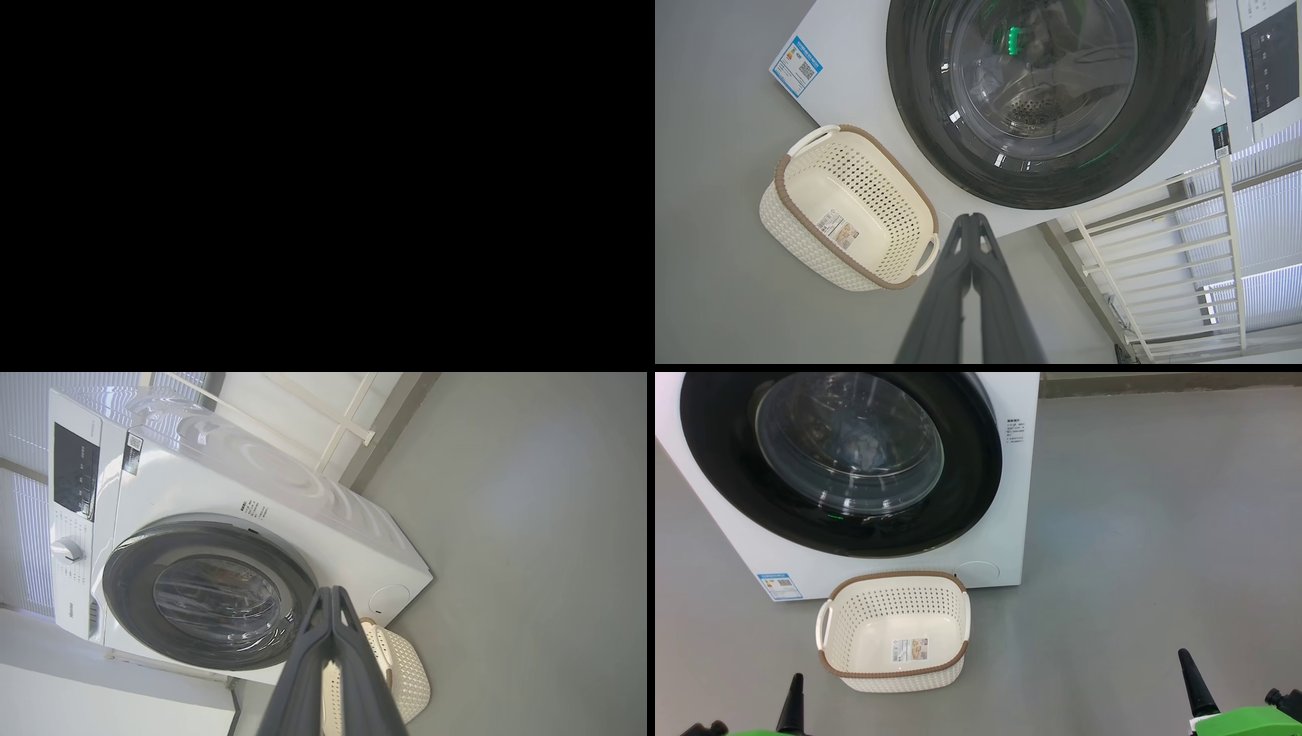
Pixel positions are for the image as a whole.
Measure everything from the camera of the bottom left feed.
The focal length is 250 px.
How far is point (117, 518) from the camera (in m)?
0.414
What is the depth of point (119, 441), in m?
0.357
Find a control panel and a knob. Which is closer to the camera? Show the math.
Control panel: pixel (73, 479), depth ≈ 37.8 cm
Knob: pixel (65, 551), depth ≈ 42.5 cm
Compare the depths: 37.8 < 42.5
Answer: control panel
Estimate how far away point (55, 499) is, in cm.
39.4
